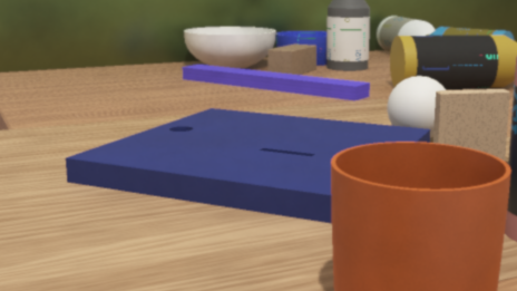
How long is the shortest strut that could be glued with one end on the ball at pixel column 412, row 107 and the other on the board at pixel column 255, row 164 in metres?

0.007m

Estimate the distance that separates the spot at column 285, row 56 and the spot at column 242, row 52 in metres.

0.077m

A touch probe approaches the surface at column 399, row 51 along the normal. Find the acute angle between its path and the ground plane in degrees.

1 deg

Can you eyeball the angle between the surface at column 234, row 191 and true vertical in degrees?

0 deg

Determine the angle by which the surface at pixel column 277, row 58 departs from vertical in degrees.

0 deg

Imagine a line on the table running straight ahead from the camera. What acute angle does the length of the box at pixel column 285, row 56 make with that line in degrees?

29 deg

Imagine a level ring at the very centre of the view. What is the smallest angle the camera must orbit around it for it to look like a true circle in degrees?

76 deg

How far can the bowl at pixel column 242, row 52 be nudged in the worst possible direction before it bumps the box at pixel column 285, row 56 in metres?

0.026m

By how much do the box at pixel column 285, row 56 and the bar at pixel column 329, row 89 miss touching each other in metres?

0.063m

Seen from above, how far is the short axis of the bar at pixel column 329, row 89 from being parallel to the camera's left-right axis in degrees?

52 deg

